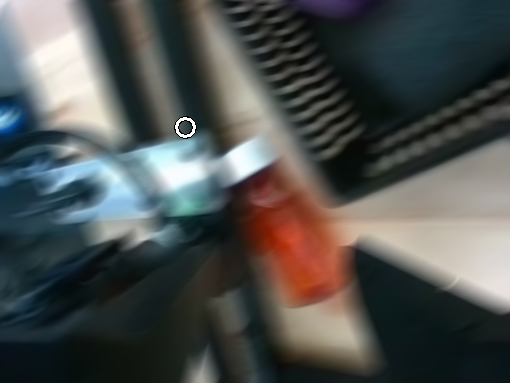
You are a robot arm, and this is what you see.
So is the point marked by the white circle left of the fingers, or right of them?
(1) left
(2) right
(1) left

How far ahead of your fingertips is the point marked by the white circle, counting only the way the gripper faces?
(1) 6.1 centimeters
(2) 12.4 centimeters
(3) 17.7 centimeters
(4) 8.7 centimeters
(2) 12.4 centimeters

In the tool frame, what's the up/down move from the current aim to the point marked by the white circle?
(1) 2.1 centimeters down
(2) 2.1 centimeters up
(2) 2.1 centimeters up

